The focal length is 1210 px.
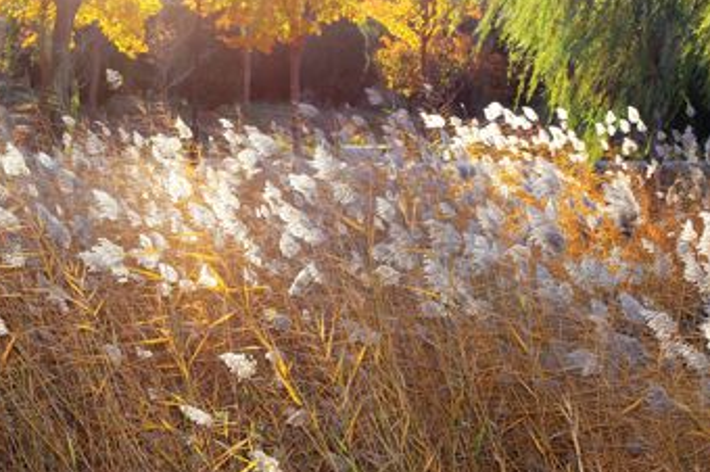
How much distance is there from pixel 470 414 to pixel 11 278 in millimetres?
1717

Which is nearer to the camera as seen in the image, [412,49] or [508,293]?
[508,293]

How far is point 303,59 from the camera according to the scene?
2936cm

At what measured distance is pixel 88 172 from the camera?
18.0ft

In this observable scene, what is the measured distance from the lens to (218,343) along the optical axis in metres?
3.75

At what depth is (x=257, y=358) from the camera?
3.83m

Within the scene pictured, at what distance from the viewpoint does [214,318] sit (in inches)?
152

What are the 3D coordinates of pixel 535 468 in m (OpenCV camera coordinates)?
(0.50, 0.65, 3.43)

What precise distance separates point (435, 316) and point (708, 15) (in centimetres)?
926

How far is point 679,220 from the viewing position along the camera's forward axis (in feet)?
22.5

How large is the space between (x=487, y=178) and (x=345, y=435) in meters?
2.40

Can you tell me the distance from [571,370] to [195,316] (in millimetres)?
1193

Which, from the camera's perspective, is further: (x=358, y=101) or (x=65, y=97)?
(x=358, y=101)

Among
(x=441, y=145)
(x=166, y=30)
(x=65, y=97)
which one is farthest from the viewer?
(x=166, y=30)

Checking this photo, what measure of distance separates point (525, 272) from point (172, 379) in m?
1.16

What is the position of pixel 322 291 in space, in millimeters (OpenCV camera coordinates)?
(-107, 181, 3953)

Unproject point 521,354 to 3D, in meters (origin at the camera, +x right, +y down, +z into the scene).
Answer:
(0.48, 0.34, 3.57)

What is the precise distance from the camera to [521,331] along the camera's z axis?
366 centimetres

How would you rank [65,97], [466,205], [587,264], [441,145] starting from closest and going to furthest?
[587,264] < [466,205] < [441,145] < [65,97]

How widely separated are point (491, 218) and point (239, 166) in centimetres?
138

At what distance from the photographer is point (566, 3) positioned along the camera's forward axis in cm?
1204

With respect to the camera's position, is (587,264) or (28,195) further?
(28,195)

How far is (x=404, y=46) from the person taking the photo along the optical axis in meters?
26.9
